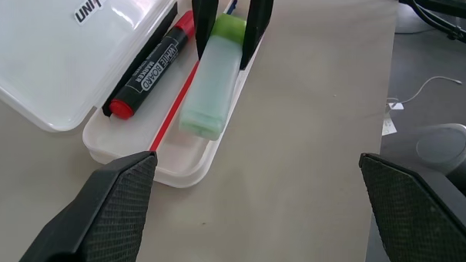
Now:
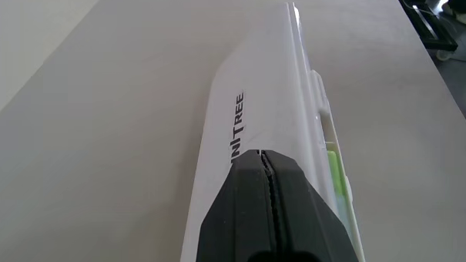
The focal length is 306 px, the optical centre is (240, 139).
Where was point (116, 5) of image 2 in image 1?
out of view
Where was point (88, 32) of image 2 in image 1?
out of view
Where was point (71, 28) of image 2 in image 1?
out of view
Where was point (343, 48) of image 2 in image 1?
out of view
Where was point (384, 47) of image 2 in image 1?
out of view
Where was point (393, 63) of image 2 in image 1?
out of view
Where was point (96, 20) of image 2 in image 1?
out of view
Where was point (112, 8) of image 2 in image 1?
out of view
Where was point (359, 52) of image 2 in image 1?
out of view
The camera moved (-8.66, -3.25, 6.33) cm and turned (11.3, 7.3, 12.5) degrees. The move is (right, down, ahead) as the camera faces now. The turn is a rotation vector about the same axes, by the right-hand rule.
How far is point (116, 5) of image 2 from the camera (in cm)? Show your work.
Same point in image 1: out of view, so can't triangulate
Estimated depth: about 37.1 cm
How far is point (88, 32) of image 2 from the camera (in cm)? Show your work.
Same point in image 1: out of view, so can't triangulate
Estimated depth: about 32.7 cm
